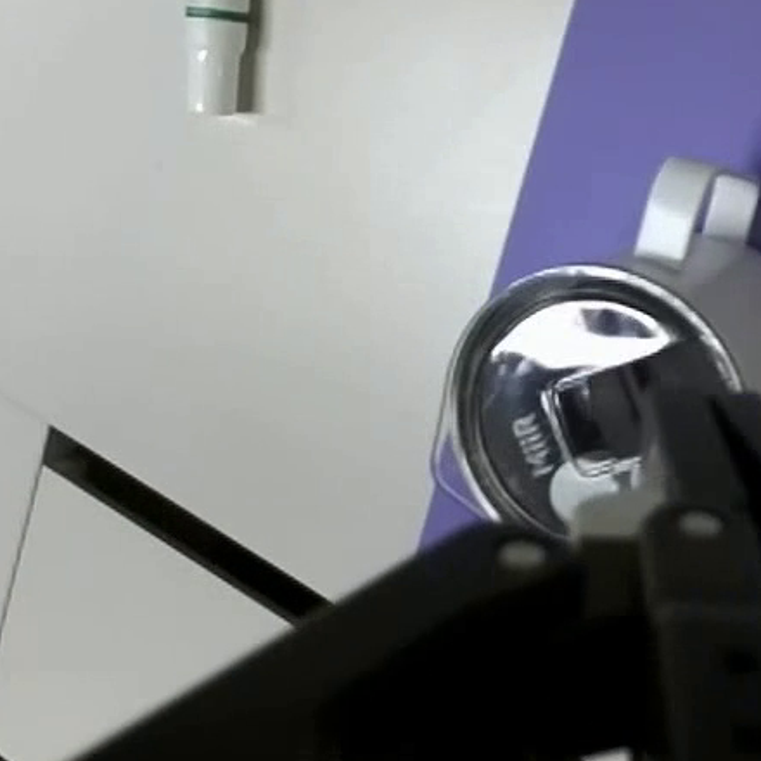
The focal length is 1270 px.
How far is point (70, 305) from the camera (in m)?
0.55
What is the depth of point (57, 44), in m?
0.53
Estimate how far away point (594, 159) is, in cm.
43.4
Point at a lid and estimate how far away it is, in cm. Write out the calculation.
Pixel: (585, 336)
Edge pixels: (486, 505), (655, 284)
Apparent size = sqrt((655 - 486)^2 + (505 - 284)^2) = 278 px
Real size ≈ 8.0 cm
Distance from the camera = focal length * real size / apparent size = 1270 * 8.0 / 278 = 36.5 cm
